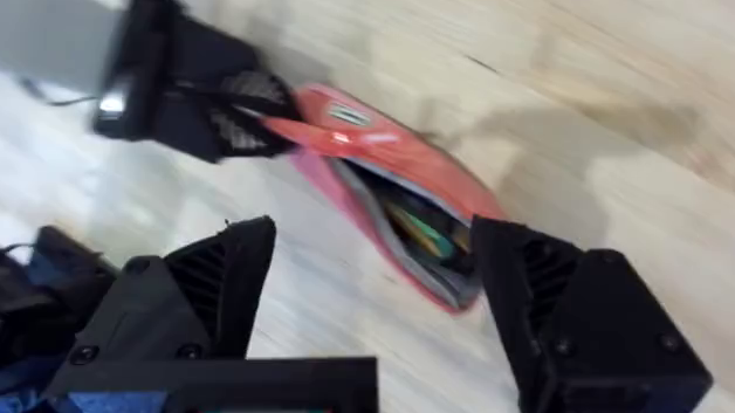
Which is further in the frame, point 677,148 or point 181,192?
point 181,192

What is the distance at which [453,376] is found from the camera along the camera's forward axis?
0.409 meters

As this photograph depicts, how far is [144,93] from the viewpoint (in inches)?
10.55

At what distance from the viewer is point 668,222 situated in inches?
13.52

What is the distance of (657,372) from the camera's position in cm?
10.1

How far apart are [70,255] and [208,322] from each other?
47.8 centimetres

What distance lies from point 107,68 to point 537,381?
0.929 feet

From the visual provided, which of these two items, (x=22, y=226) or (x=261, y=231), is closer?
(x=261, y=231)

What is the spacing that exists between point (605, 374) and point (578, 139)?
29.3cm

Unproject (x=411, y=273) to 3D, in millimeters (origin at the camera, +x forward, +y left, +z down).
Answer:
(349, -36, 54)

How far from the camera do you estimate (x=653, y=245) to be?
349 millimetres

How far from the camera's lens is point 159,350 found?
0.111 m

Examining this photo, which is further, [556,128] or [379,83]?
[379,83]

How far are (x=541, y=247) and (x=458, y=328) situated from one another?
0.271m

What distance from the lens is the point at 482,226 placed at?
0.169 m

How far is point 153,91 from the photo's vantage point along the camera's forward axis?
0.897 ft

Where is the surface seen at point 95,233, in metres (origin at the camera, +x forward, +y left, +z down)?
(0.495, 0.313, 0.031)
